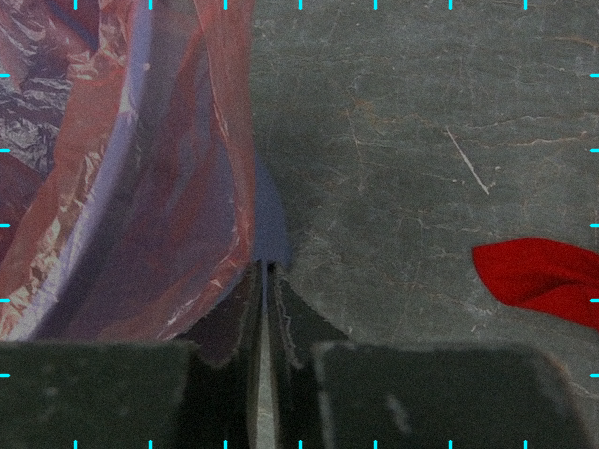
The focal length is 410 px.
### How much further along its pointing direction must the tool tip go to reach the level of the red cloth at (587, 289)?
2.1 in

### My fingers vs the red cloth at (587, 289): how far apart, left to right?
Right 8.4 in

